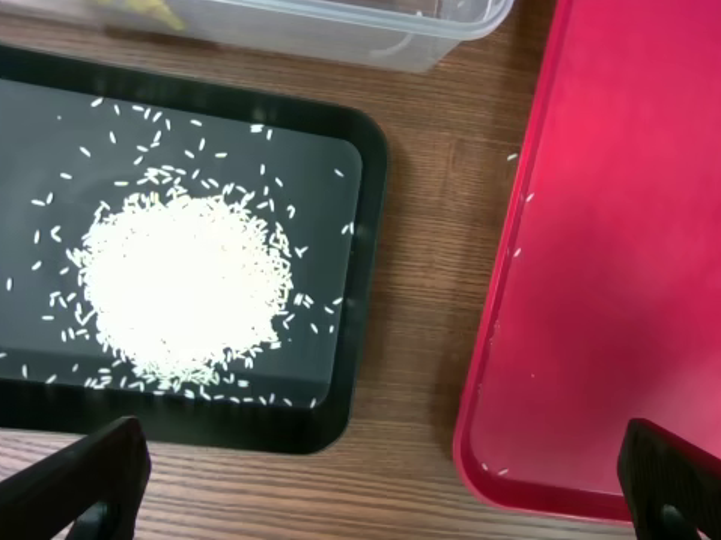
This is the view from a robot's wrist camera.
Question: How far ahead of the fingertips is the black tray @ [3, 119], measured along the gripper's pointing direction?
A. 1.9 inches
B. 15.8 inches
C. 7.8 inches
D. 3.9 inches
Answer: C.

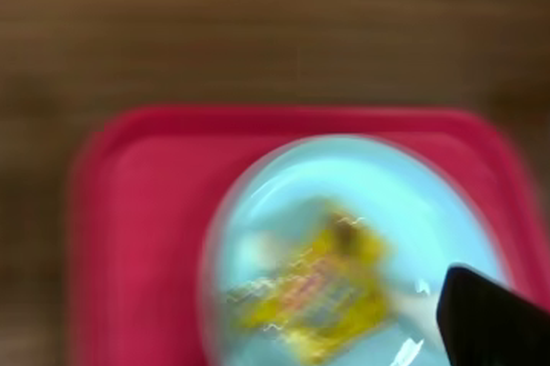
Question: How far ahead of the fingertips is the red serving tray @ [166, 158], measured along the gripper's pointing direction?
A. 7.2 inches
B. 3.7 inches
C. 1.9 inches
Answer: A.

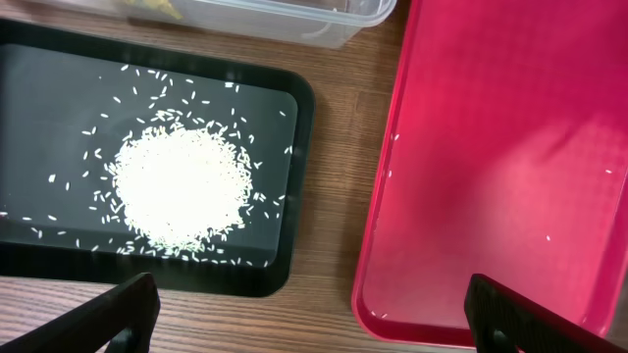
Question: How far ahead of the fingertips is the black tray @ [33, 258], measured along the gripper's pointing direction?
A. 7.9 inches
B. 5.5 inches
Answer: B.

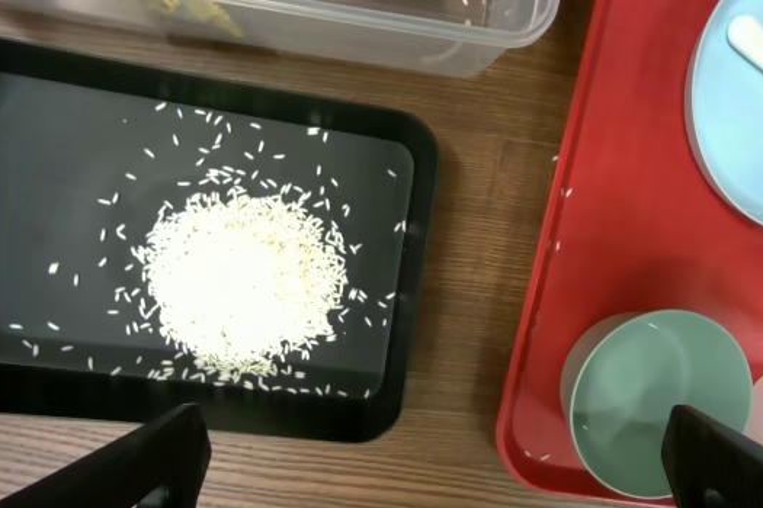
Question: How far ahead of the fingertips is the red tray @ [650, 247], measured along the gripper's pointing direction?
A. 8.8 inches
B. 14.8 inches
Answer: A.

